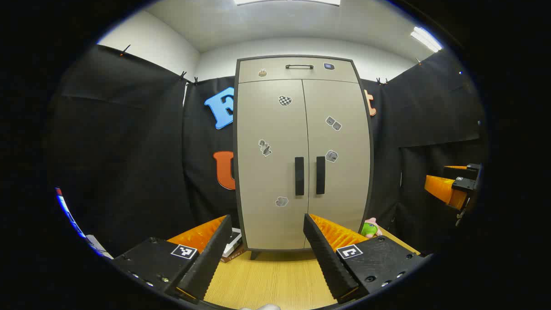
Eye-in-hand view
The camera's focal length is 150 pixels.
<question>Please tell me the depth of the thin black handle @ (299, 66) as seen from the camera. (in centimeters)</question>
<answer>50.6 centimeters</answer>
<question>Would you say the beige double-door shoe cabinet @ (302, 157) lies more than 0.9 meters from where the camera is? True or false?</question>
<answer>False</answer>
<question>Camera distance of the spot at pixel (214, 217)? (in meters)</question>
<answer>1.017 meters</answer>
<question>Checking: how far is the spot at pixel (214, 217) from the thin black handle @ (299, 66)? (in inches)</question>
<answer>50.3 inches</answer>
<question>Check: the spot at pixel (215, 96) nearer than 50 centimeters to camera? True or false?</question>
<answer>False</answer>
